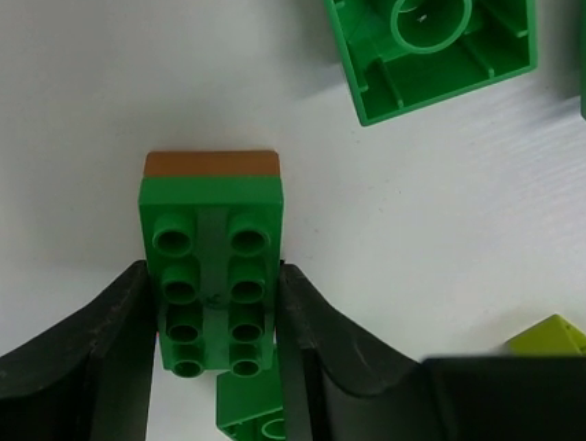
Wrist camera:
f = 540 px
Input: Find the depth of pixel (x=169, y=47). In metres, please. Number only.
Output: 0.109
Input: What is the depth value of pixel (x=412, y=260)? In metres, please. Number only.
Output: 0.159
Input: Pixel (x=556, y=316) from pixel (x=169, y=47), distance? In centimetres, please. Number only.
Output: 14.9
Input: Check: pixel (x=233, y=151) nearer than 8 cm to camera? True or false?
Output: false
